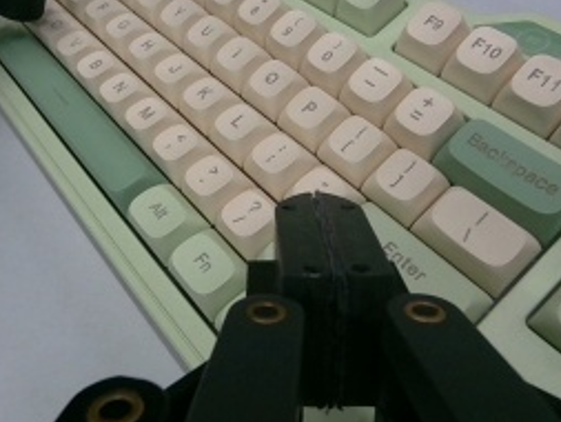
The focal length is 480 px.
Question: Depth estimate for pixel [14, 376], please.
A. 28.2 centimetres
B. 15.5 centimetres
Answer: B. 15.5 centimetres

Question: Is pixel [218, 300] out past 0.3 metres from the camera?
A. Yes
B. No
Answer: B. No

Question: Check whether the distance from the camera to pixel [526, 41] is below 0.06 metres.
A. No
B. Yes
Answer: A. No

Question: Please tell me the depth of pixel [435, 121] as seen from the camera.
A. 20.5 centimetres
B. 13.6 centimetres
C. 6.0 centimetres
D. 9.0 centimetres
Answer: B. 13.6 centimetres

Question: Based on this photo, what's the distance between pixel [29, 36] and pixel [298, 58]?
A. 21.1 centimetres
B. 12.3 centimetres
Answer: B. 12.3 centimetres

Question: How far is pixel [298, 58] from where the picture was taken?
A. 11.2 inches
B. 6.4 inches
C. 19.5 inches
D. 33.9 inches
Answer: B. 6.4 inches

